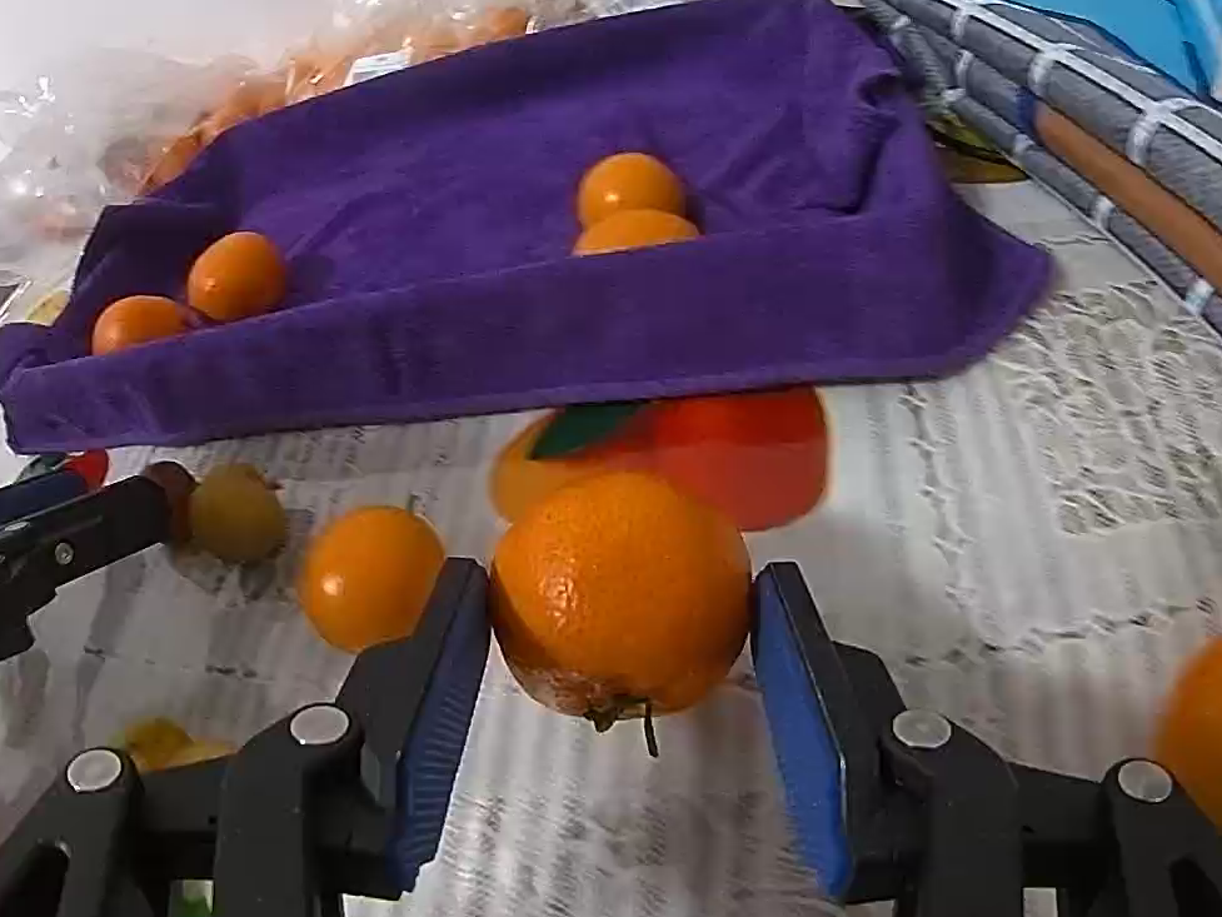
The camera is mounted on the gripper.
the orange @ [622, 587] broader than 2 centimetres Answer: yes
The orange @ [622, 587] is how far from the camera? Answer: It's roughly 10.1 centimetres from the lens.
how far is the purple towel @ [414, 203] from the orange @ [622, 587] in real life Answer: Straight line: 24.8 centimetres.
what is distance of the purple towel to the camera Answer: Maybe 30.9 centimetres.
